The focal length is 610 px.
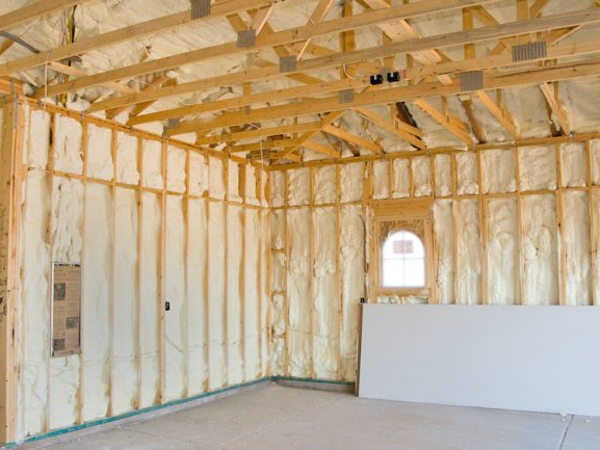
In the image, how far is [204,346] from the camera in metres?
8.10

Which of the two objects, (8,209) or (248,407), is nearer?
(8,209)

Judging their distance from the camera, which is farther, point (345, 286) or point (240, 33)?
point (345, 286)

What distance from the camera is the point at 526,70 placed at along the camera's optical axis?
5323 millimetres

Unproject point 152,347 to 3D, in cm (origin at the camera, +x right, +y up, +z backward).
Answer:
(-177, -147, -731)

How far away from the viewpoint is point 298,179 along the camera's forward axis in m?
9.49

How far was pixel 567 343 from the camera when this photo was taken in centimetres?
735

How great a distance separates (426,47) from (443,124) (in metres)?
2.72

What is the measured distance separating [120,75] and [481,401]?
18.6 ft

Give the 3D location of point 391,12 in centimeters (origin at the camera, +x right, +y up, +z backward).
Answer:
(59, 138, -398)

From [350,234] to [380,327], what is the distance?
56.5 inches

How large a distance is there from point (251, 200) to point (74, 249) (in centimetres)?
337

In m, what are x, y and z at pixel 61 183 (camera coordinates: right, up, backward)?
(-2.46, 0.43, -6.29)

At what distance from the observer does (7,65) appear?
17.0 ft

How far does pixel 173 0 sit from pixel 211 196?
3447 millimetres

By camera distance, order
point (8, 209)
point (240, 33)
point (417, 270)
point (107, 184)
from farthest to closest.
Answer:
point (417, 270), point (107, 184), point (8, 209), point (240, 33)

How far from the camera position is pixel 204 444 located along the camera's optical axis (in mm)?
5999

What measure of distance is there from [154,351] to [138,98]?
307 centimetres

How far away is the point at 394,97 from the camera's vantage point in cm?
591

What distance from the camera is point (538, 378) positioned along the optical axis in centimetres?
739

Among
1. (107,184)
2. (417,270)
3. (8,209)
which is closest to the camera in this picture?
(8,209)

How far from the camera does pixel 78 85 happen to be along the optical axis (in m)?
5.63

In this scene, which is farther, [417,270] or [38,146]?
[417,270]
